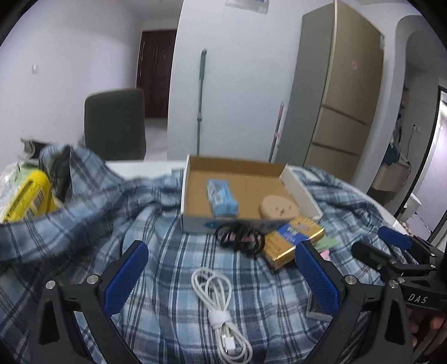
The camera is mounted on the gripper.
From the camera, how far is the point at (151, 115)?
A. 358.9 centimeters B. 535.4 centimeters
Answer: A
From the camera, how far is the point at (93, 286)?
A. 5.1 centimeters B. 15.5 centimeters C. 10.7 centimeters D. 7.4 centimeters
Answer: A
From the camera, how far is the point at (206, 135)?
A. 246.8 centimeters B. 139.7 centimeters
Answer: B
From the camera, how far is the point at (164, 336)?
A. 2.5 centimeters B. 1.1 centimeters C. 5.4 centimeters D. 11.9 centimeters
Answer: D
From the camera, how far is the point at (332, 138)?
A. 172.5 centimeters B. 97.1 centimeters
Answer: B
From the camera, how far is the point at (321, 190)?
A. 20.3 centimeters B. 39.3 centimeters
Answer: B
